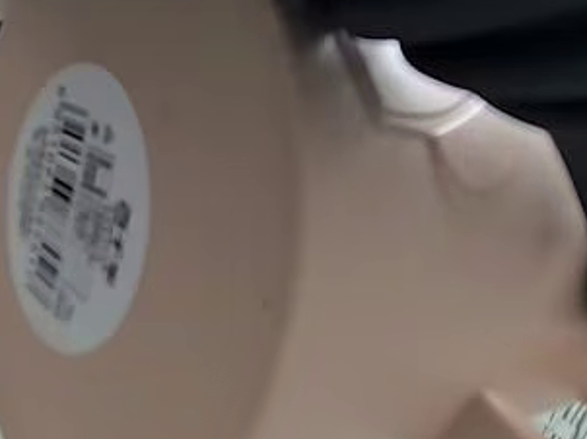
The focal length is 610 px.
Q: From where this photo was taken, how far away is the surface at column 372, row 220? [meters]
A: 0.07
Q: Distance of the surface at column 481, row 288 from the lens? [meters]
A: 0.09
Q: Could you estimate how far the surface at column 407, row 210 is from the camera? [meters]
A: 0.08
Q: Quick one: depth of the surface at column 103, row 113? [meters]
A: 0.08
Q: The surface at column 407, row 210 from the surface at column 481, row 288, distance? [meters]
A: 0.02
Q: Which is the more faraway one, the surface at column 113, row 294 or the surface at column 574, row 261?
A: surface at column 574, row 261
